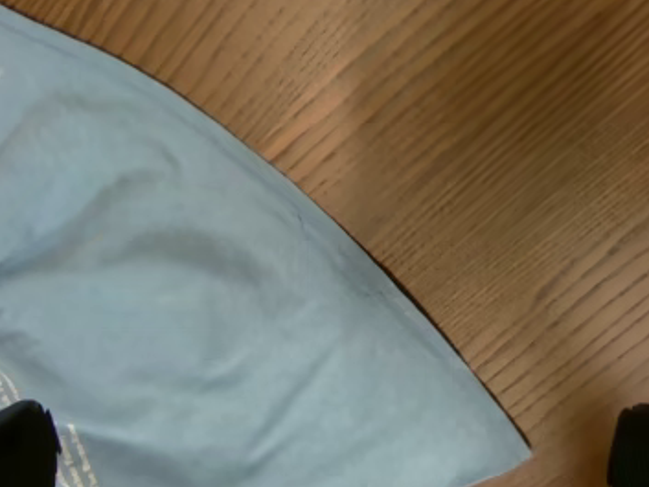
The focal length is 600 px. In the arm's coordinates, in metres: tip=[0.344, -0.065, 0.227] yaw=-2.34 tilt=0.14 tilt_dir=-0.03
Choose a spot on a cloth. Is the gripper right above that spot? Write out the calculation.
Cloth: pixel (30, 239)
Where the gripper would land: (377, 141)
Gap right in the picture ≈ -0.209 m
Gap up in the picture ≈ -0.067 m
Picture right, in the arm's axes = (cos(yaw), sin(yaw)) = (cos(-2.34), sin(-2.34)) = (-0.696, -0.718)
Picture up, in the arm's axes = (-sin(yaw), cos(yaw)) = (0.718, -0.696)
Move = gap right × picture right + gap up × picture up = -0.209 × (-0.696, -0.718) + (-0.067) × (0.718, -0.696) = (0.097, 0.197) m
Target = tip + move = (0.344, -0.065) + (0.097, 0.197) = (0.441, 0.132) m
Length of the move = √(0.097² + 0.197²) = 0.220 m
Lined up (within 0.02 m)? 0.220 ≥ 0.02, so no
